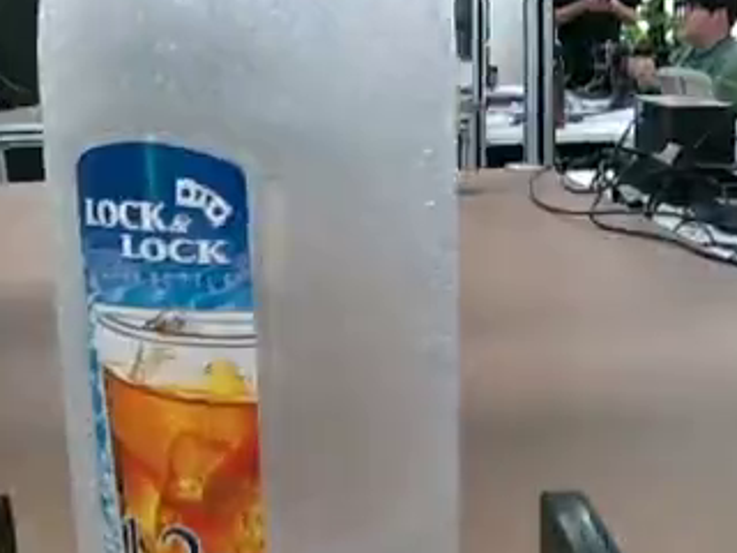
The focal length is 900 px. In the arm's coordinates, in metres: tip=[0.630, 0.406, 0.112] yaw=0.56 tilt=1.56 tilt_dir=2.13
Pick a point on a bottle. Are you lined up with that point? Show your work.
Bottle: at (247, 54)
Spot straight below the gripper: below the image
Error right in the image ≈ -0.006 m
Error up in the image ≈ 0.012 m
Image right, in the arm's axes = (cos(yaw), sin(yaw)) = (cos(0.56), sin(0.56)) = (0.847, 0.531)
Image up, in the arm's axes = (-sin(yaw), cos(yaw)) = (-0.531, 0.847)
Move = error right × image right + error up × image up = -0.006 × (0.847, 0.531) + 0.012 × (-0.531, 0.847) = (-0.011, 0.007) m
Target = tip + move = (0.630, 0.406) + (-0.011, 0.007) = (0.619, 0.413) m
Length of the move = √((-0.011)² + 0.007²) = 0.013 m
Lined up (within 0.02 m)? 0.013 < 0.02, so yes
